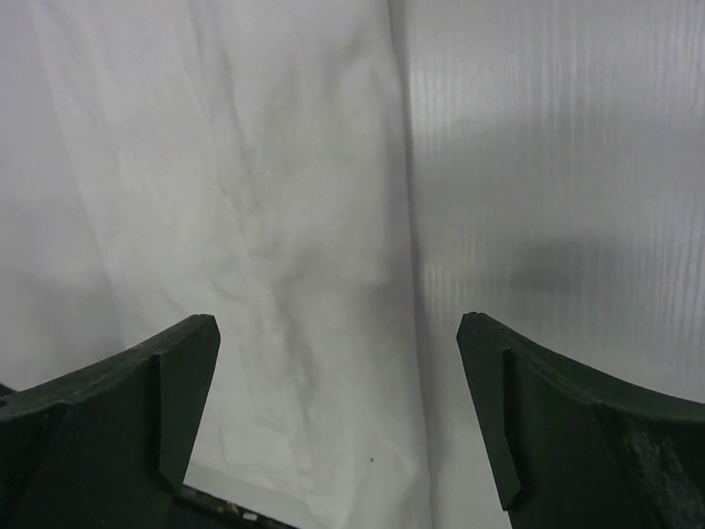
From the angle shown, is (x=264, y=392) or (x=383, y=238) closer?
(x=383, y=238)

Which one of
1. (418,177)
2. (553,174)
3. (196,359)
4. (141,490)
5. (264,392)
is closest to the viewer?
(141,490)

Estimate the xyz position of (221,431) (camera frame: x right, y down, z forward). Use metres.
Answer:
(-0.087, 0.107, 0.281)

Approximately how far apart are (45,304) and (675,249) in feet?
1.330

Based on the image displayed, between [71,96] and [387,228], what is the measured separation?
0.709ft

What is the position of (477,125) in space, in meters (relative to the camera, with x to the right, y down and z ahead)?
(0.046, -0.053, 0.162)

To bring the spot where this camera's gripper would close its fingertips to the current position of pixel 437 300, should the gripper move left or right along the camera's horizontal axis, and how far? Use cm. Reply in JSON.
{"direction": "right", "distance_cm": 4.2}

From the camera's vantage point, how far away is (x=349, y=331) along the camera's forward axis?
214mm

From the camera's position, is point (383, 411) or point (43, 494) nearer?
point (43, 494)

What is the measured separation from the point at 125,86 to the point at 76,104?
0.046 meters

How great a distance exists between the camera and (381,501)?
0.771ft

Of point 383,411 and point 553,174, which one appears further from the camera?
point 383,411

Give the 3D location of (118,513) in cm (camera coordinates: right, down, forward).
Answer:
(-4.8, 5.0, 8.6)

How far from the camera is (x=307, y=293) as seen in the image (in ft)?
0.719

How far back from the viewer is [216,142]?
0.718ft

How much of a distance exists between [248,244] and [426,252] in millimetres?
97

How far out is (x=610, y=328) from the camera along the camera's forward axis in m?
0.160

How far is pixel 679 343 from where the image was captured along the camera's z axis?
0.151 metres

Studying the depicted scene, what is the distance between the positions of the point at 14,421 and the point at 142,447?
0.039m

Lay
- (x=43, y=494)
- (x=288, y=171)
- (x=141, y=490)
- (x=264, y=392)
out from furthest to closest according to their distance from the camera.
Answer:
(x=264, y=392) > (x=288, y=171) > (x=141, y=490) > (x=43, y=494)

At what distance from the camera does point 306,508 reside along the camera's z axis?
265 mm

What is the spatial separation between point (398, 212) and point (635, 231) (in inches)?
3.45

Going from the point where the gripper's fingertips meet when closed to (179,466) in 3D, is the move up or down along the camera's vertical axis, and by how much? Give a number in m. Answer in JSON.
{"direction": "down", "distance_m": 0.034}

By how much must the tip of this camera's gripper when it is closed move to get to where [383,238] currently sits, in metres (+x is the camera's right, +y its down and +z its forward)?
(0.019, -0.032, 0.043)

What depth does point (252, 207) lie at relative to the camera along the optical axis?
0.220 meters

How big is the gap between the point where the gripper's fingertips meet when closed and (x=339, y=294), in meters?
0.062

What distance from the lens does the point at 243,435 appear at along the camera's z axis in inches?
10.73
